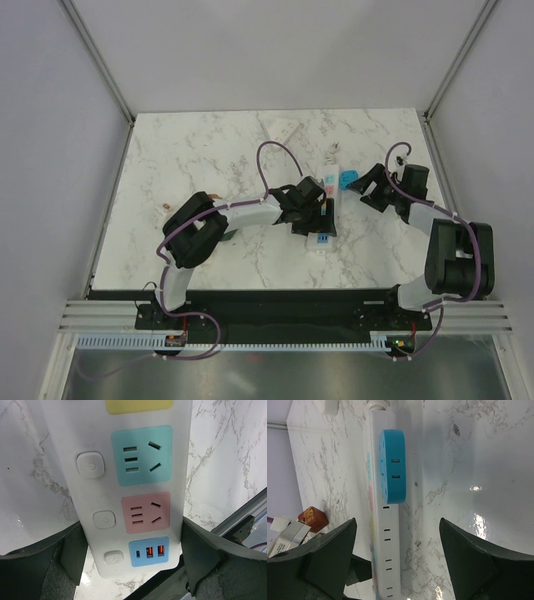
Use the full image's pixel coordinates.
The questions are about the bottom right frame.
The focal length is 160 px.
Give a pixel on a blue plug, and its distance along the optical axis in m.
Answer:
[392, 467], 0.133 m

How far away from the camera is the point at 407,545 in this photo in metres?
0.250

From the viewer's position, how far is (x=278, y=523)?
20.6cm

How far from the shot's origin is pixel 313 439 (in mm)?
508

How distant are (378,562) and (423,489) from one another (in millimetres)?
112

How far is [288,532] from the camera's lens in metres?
0.189

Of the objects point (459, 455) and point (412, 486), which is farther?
point (412, 486)

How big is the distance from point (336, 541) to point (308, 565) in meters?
0.031

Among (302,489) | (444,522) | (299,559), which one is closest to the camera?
(299,559)

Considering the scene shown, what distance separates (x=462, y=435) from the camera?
6.33 inches

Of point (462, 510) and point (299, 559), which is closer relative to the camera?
point (299, 559)

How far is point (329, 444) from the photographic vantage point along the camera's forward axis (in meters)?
0.418

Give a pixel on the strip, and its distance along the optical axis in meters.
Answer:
(386, 542), 0.209 meters

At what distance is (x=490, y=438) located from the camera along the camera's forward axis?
143 mm

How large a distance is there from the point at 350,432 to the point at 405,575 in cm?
28.9

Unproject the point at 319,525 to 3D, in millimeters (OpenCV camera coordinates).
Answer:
(-244, 77, 492)

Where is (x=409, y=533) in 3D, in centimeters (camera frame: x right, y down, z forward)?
(1.4, 4.9, 24.3)

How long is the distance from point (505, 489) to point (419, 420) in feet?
0.408

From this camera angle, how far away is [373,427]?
0.175 meters
